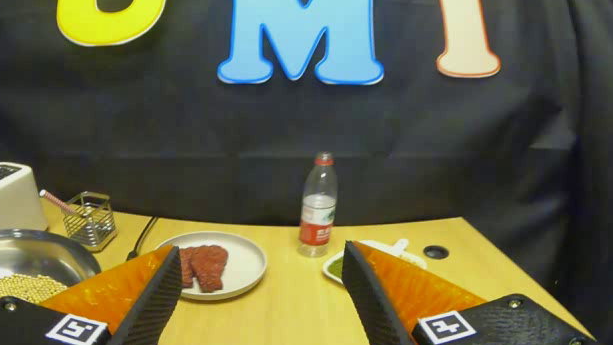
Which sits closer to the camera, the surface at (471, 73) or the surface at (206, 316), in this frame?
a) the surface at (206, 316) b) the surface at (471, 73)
a
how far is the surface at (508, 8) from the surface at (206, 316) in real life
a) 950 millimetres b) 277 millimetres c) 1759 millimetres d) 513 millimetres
a
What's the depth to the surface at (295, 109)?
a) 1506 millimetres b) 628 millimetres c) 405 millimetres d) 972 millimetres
b
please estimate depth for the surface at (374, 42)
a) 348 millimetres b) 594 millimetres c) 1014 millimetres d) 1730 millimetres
b
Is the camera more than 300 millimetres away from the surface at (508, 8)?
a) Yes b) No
a
